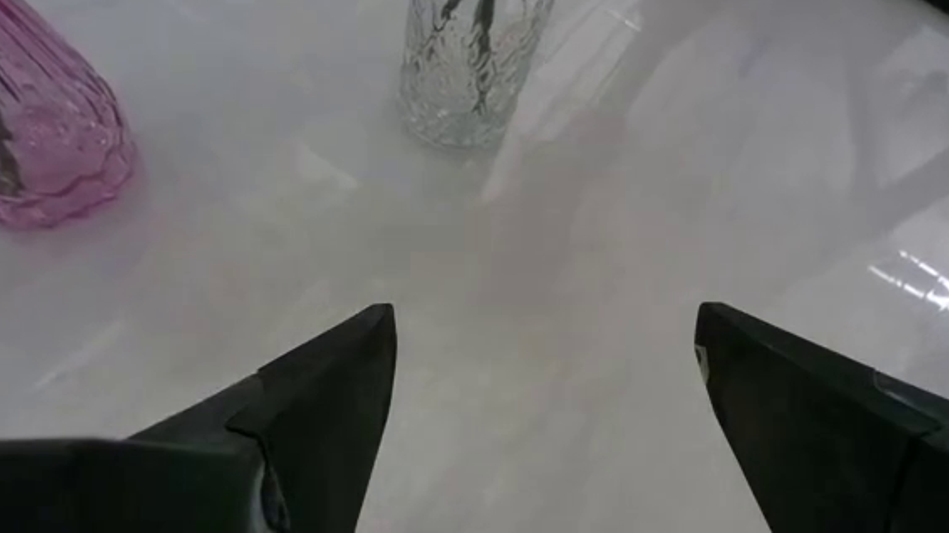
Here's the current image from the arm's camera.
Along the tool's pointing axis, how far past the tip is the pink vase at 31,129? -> About 0.104 m, forward only.
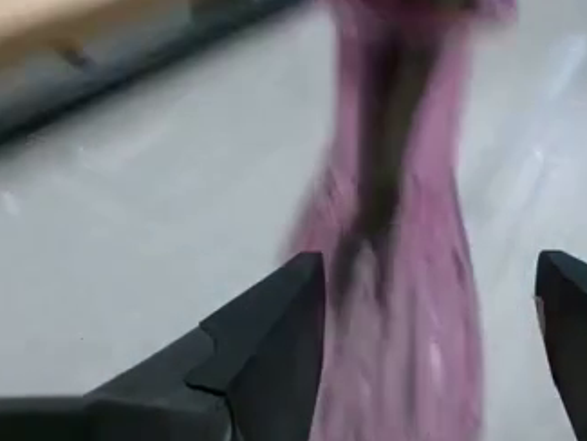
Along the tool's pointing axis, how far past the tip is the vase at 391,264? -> About 0.019 m, forward only.
